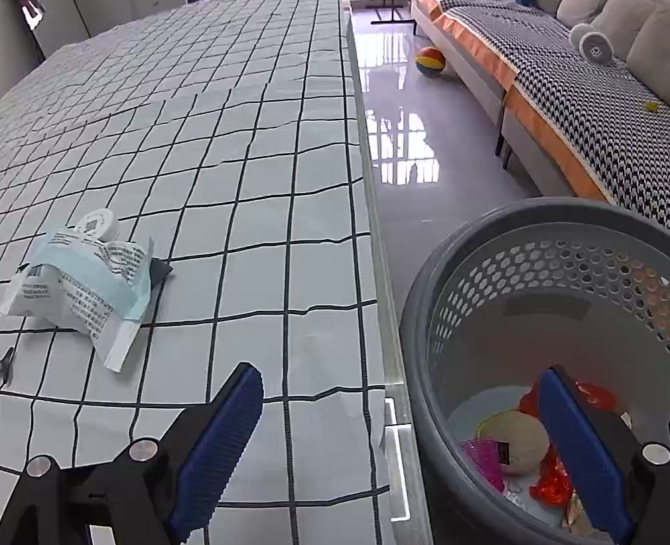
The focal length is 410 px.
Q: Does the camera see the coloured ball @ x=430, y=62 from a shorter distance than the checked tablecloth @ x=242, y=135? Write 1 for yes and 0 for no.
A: 0
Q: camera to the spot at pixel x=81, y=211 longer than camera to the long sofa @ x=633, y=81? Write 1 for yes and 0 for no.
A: 0
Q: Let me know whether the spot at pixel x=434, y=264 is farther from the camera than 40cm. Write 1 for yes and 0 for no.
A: 0
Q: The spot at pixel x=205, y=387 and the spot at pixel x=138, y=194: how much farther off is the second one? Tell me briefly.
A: 10.6cm, approximately.
